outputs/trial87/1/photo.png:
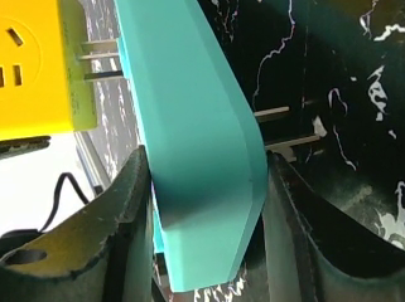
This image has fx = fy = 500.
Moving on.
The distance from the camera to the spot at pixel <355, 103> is 12.7 centimetres.
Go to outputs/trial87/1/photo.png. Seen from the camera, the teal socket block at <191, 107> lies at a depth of 13.5 centimetres.
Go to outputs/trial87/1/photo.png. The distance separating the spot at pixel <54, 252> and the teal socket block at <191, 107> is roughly 6.5 centimetres.
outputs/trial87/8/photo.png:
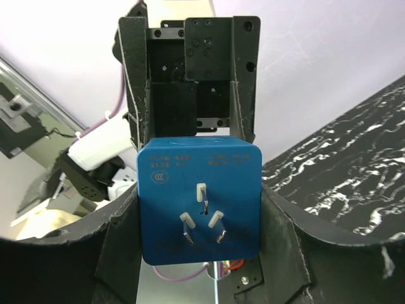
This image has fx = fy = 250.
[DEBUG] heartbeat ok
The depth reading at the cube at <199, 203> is 11.7 centimetres.
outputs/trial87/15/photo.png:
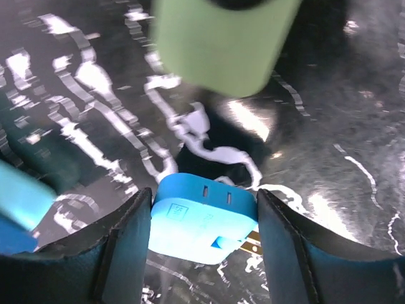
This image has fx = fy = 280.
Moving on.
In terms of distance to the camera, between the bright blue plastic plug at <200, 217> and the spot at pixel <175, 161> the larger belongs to the spot at pixel <175, 161>.
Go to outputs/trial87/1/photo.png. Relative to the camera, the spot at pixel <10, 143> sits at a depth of 21.1 centimetres.
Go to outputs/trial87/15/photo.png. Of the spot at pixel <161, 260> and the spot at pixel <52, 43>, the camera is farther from the spot at pixel <161, 260>.
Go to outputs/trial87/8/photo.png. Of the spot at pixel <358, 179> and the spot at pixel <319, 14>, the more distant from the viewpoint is the spot at pixel <319, 14>.
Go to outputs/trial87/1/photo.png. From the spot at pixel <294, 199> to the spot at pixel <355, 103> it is 3.7 centimetres.
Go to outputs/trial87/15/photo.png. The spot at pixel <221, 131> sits 15.9 centimetres from the camera.
